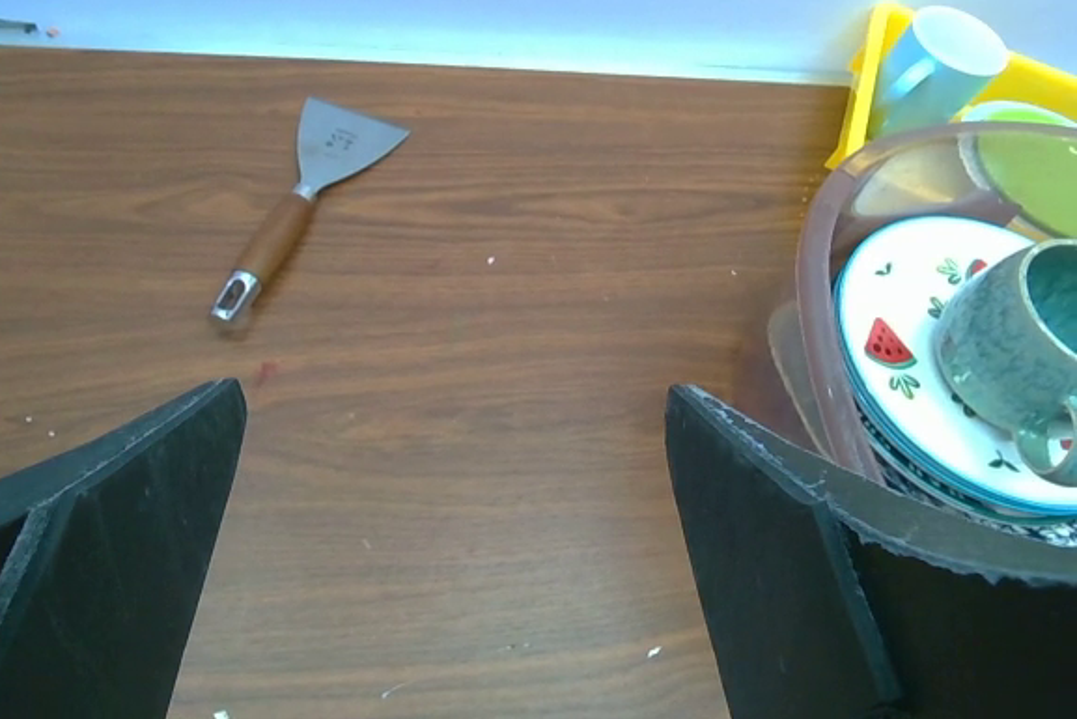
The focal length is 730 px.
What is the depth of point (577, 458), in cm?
46.2
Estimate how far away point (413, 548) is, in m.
0.418
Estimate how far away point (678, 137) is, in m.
0.635
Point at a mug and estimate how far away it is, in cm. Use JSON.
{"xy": [947, 56], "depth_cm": 58.2}
